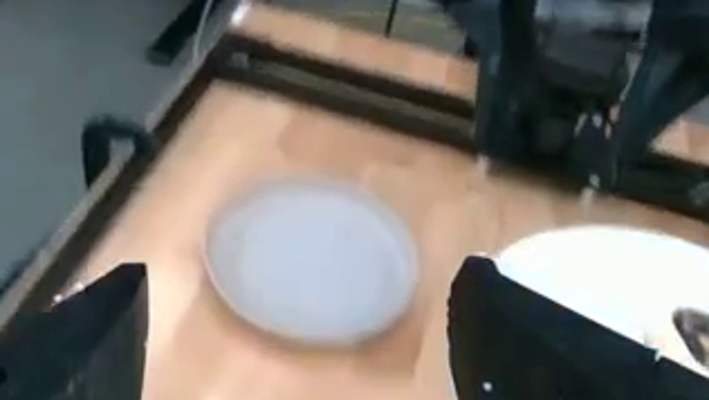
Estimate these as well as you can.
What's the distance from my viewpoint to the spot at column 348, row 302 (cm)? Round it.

63 cm

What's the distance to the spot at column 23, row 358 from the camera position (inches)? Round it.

3 in

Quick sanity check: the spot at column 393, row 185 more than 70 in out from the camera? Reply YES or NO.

NO

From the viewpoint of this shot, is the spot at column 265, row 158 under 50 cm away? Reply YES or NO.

NO

